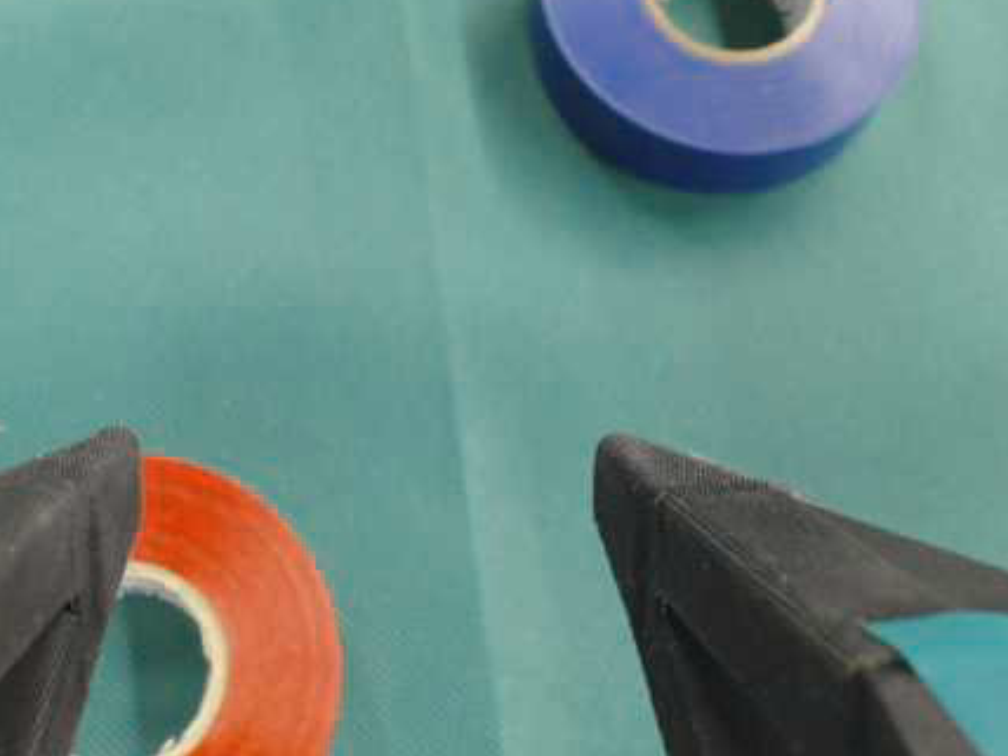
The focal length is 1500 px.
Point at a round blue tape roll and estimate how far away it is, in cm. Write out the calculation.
Location: (691, 114)
Edges: (538, 22), (919, 22)
Apparent span = 919 - 538 = 381 px
True span ≈ 7.6 cm
Distance from the camera = focal length · true span / apparent span = 1500 · 7.6 / 381 = 29.9 cm
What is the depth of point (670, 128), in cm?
28.6
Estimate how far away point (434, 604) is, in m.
0.273
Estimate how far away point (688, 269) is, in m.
0.295
